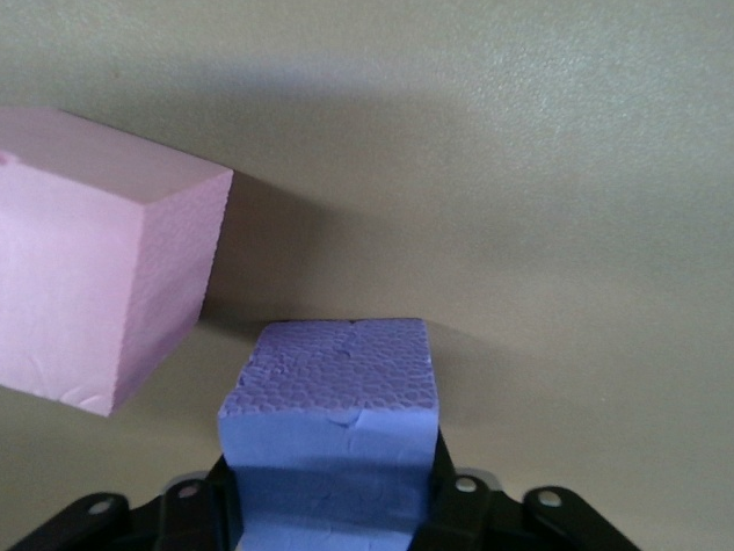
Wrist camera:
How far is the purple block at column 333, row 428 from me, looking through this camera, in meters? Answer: 0.115 m
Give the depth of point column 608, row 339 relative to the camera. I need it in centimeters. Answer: 16.4 cm
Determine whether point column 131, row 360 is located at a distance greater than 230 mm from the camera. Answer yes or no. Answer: no
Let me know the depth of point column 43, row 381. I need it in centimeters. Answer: 11.2 cm
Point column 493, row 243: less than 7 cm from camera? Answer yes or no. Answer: no
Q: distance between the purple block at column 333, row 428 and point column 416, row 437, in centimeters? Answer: 2.2 cm
